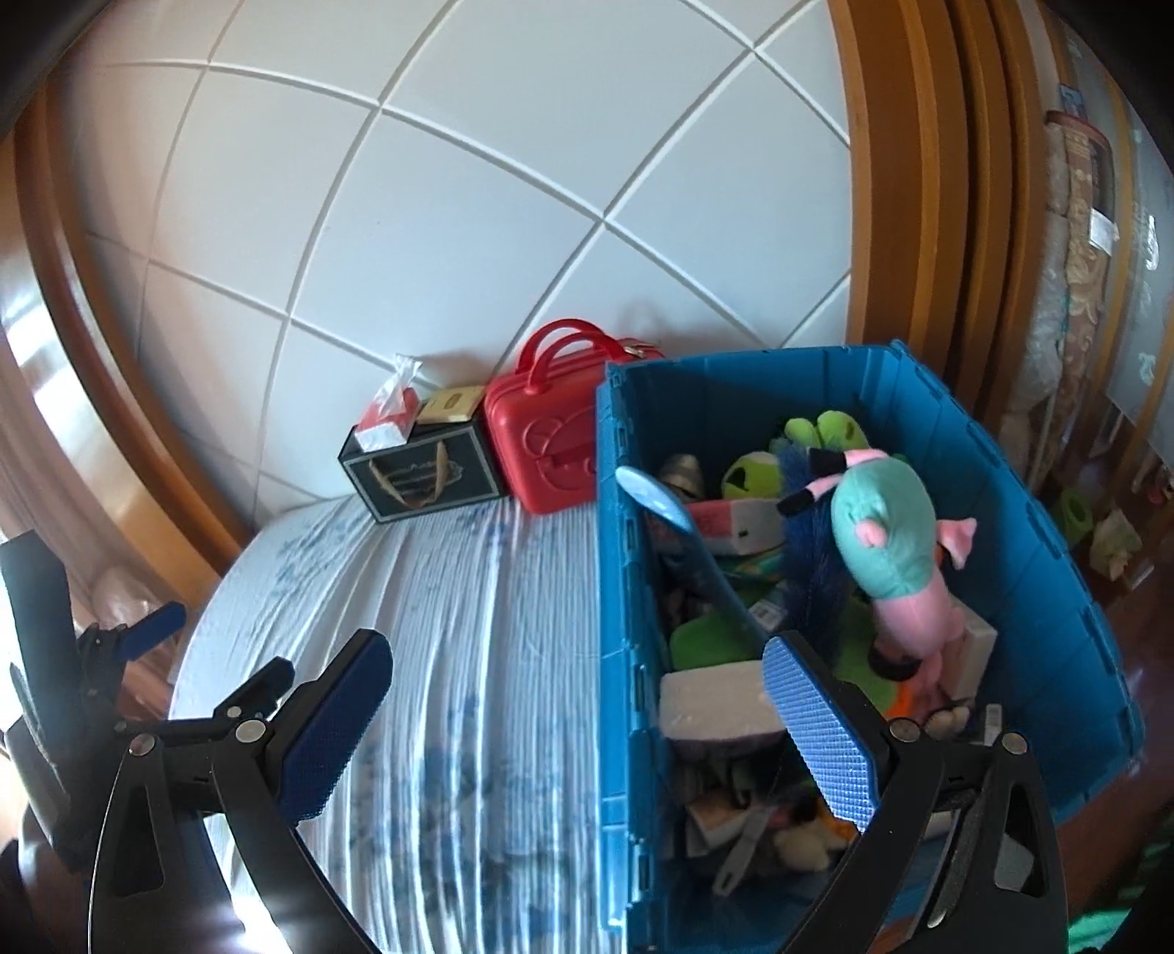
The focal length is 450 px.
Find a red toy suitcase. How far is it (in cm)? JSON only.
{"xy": [544, 448], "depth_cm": 68.1}
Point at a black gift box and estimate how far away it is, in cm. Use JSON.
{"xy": [419, 470], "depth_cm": 78.4}
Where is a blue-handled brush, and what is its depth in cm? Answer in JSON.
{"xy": [676, 514], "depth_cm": 32.1}
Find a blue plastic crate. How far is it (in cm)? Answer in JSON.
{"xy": [624, 602], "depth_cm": 28.8}
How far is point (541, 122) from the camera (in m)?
0.506
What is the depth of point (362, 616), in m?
0.700
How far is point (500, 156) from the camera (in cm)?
54.1
